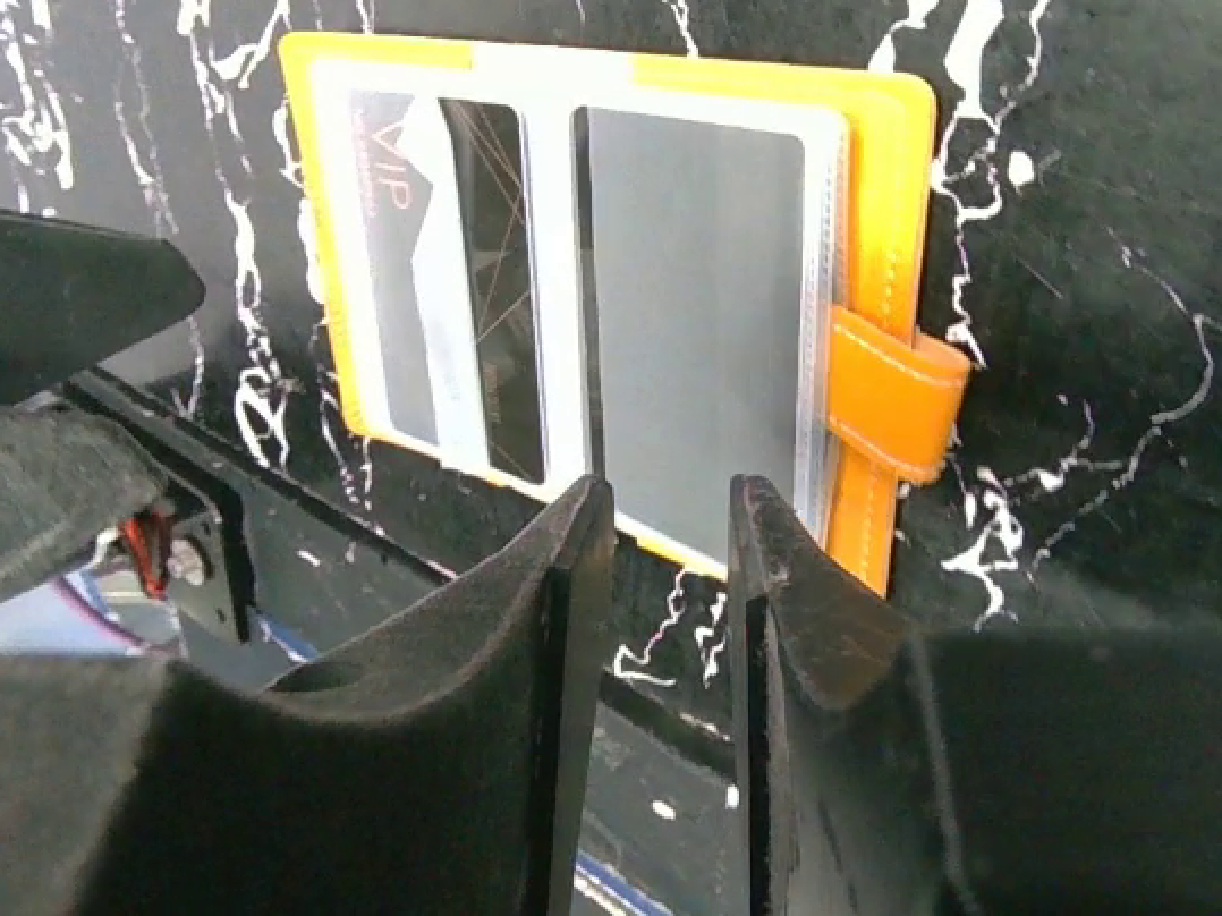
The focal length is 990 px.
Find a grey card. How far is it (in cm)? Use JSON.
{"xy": [690, 189], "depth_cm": 17.7}
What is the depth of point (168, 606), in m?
0.414
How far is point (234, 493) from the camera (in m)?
0.347
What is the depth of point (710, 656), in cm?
22.6
